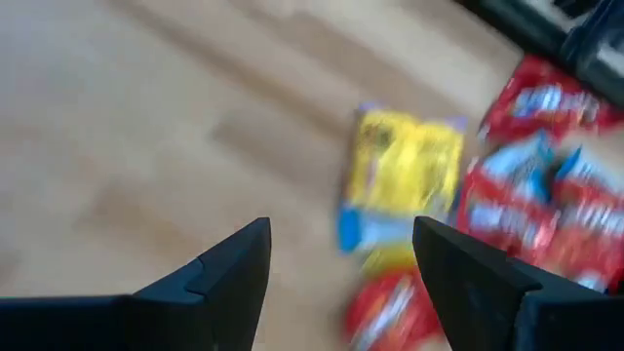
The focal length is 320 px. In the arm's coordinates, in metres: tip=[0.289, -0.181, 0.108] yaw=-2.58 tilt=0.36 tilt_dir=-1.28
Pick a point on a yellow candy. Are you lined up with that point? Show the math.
Yellow candy: at (405, 180)
Going straight down, the gripper lands at: (315, 198)
Offset right in the picture ~ 0.062 m
Offset up in the picture ~ 0.014 m
Picture right, in the arm's axes = (cos(yaw), sin(yaw)) = (cos(-2.58), sin(-2.58)) = (-0.846, -0.533)
Picture up, in the arm's axes = (-sin(yaw), cos(yaw)) = (0.533, -0.846)
Move = offset right * picture right + offset up * picture up = 0.062 * (-0.846, -0.533) + 0.014 * (0.533, -0.846) = (-0.045, -0.045) m
Goal = tip + move = (0.289, -0.181) + (-0.045, -0.045) = (0.244, -0.226) m
Length of the move = sqrt((-0.045)**2 + (-0.045)**2) = 0.064 m
Lined up (within 0.02 m)? 0.064 >= 0.02, so no
